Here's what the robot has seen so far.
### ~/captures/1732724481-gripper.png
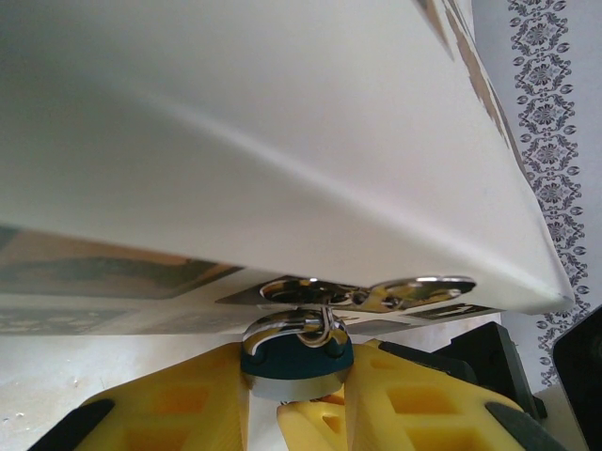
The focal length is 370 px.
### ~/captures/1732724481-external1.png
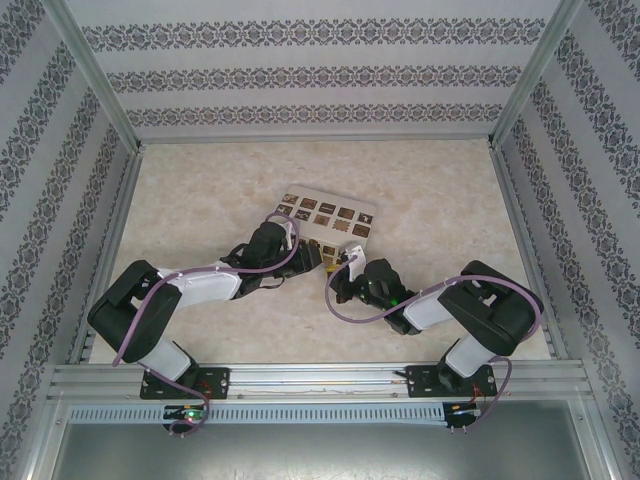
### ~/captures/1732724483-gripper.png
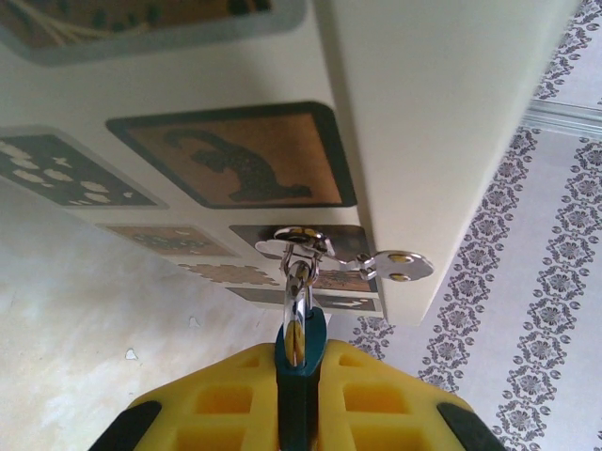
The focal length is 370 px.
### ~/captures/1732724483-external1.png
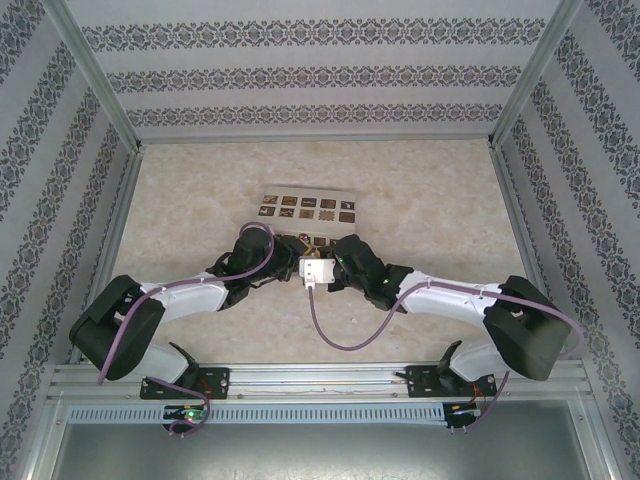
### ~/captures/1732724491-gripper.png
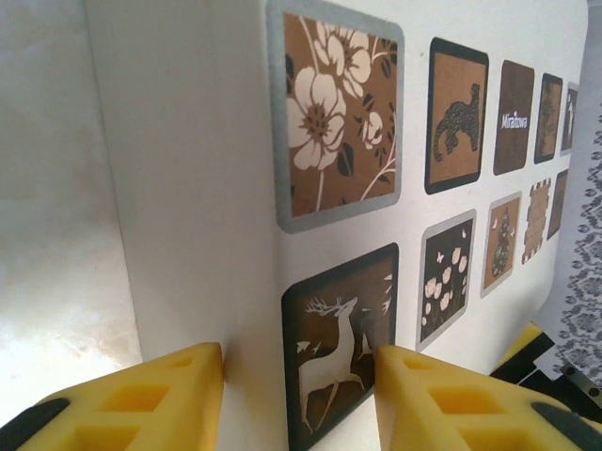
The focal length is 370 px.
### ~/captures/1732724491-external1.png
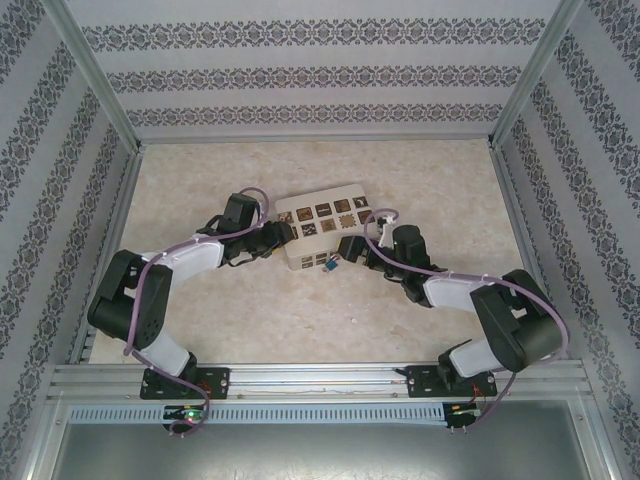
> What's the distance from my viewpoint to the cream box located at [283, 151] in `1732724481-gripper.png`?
Around 38 millimetres.
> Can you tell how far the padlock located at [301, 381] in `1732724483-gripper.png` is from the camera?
Around 73 millimetres.
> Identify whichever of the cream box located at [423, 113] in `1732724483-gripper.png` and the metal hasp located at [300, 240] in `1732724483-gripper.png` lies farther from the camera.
The metal hasp.
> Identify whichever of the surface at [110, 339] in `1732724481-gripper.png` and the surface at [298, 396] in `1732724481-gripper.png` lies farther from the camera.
The surface at [110, 339] in `1732724481-gripper.png`.
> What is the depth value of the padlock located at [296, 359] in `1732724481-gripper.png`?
Around 79 millimetres.
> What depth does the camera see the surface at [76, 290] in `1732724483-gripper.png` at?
Around 156 millimetres.
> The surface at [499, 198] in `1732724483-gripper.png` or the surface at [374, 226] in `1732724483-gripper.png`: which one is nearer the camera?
The surface at [374, 226] in `1732724483-gripper.png`.
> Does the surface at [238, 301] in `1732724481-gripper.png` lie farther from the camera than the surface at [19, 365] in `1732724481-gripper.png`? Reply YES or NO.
NO.
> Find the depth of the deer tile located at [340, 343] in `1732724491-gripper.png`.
Around 82 millimetres.
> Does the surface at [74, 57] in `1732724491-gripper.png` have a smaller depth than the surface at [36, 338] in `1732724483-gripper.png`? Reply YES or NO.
YES.
